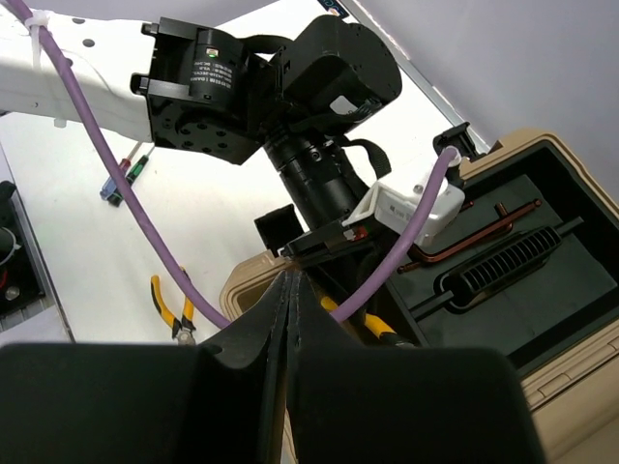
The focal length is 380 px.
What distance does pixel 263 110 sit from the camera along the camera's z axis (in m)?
0.269

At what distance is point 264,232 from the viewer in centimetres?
44.3

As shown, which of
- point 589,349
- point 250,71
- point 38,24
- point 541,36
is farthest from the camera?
point 541,36

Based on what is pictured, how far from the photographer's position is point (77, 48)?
22.7 cm

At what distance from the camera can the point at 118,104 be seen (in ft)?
0.788

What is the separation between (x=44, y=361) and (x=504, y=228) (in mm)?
497

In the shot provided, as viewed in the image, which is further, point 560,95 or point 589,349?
point 560,95

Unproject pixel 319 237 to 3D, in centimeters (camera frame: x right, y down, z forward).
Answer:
(0.8, 0.0, 29.5)

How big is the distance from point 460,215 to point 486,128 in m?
0.282

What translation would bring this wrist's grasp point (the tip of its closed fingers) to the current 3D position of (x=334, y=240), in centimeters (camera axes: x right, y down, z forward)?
(2.5, -1.5, 14.0)

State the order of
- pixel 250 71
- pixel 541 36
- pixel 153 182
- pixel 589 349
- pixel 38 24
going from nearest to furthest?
pixel 38 24, pixel 250 71, pixel 589 349, pixel 541 36, pixel 153 182

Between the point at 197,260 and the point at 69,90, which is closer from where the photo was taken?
the point at 69,90

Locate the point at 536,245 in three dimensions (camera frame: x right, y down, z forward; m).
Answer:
(0.245, 0.008, 0.407)

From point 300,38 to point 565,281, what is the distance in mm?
406

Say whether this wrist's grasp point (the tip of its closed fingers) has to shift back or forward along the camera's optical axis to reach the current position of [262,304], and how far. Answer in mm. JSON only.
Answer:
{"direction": "back", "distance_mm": 44}

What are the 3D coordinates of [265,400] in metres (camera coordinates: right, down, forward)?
(-0.007, 0.025, 0.058)

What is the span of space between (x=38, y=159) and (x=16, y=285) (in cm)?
22.4

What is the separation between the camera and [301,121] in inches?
10.80

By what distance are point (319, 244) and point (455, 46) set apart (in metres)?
0.520

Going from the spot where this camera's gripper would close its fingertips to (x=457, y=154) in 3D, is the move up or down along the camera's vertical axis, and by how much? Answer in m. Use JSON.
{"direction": "up", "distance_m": 0.068}

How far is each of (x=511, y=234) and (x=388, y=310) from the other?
0.622ft

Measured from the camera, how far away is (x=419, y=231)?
207mm

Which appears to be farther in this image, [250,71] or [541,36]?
[541,36]

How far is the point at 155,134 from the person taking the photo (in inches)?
10.45

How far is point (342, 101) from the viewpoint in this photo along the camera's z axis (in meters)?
0.252

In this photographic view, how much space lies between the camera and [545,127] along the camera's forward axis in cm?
55.8

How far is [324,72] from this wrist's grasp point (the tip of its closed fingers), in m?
0.148
